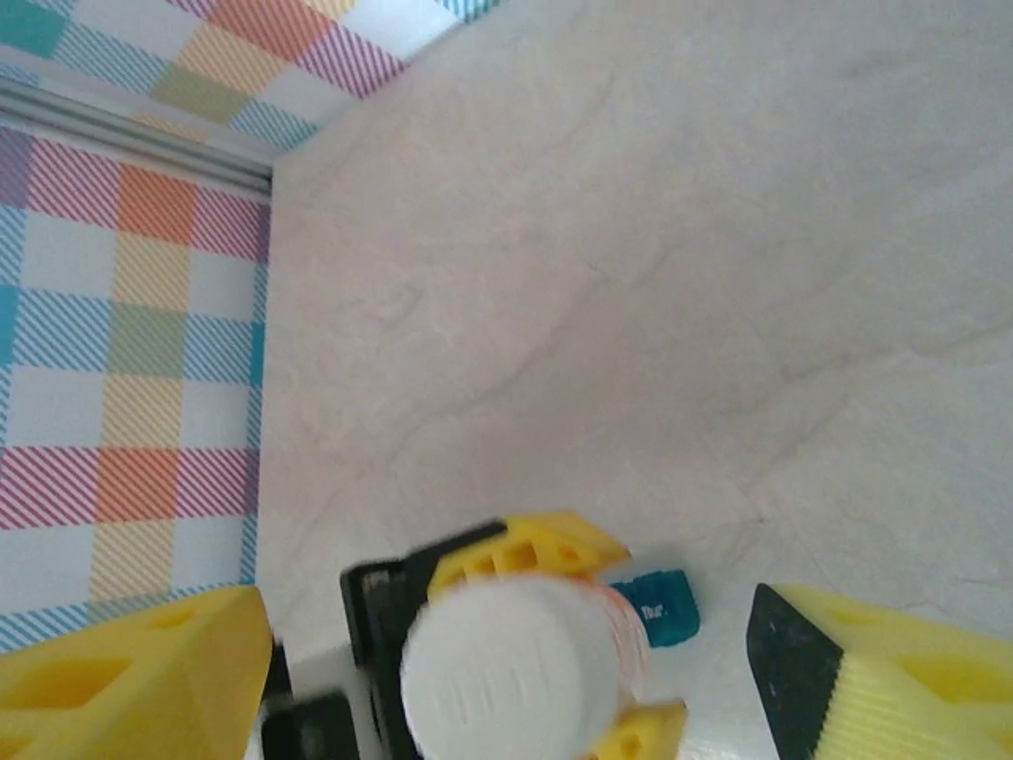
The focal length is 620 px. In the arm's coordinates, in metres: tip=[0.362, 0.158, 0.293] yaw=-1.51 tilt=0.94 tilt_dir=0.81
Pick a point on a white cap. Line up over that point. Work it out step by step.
White cap: at (512, 673)
Where the gripper would land: (907, 526)
Gap right in the image ≈ -0.022 m
Gap up in the image ≈ -0.017 m
Image right, in the arm's axes = (cos(yaw), sin(yaw)) = (cos(-1.51), sin(-1.51)) = (0.061, -0.998)
Image up, in the arm's axes = (-sin(yaw), cos(yaw)) = (0.998, 0.061)
Move = gap right × image right + gap up × image up = -0.022 × (0.061, -0.998) + (-0.017) × (0.998, 0.061) = (-0.018, 0.021) m
New position = tip + move = (0.362, 0.158) + (-0.018, 0.021) = (0.344, 0.179) m
Length of the move = √((-0.018)² + 0.021²) = 0.028 m
Lined up already (within 0.02 m)? 0.028 ≥ 0.02, so no
